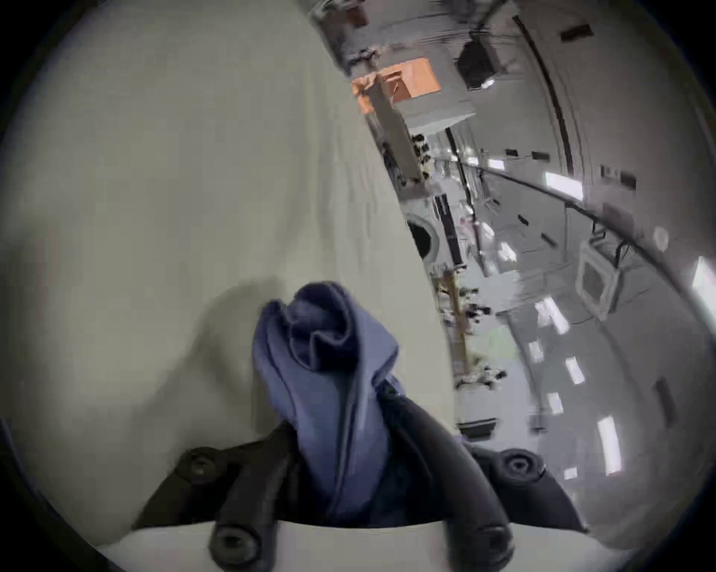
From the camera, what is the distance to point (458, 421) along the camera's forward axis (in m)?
3.890

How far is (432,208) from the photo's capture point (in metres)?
1.312

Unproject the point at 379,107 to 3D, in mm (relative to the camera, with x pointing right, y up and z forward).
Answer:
(139, 1194, 1074)

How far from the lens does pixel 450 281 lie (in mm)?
1598

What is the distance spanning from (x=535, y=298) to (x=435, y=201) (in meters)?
7.098

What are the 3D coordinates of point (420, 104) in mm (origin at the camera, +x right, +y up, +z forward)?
(1661, 4905, 4140)

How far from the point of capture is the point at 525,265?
592.3 cm

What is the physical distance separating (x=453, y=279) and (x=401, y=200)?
28.67 inches

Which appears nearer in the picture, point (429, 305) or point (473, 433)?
point (429, 305)

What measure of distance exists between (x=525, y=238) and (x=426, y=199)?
8.133m

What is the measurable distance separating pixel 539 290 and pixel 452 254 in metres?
6.752

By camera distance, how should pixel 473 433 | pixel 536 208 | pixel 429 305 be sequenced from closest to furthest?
pixel 429 305, pixel 473 433, pixel 536 208

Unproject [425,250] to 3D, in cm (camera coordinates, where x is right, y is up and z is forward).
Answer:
(50.2, 27.3, 153.1)

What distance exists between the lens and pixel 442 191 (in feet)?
4.154

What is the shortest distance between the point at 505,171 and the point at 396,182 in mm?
6950

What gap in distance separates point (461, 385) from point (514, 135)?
8143 millimetres

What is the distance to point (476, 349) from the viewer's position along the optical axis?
4.832 m

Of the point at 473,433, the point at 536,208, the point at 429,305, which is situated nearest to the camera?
the point at 429,305

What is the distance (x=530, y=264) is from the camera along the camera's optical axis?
5828 millimetres

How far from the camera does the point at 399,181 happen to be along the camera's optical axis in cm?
151.1

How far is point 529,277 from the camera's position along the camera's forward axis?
5.568 metres

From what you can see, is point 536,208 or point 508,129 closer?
point 508,129
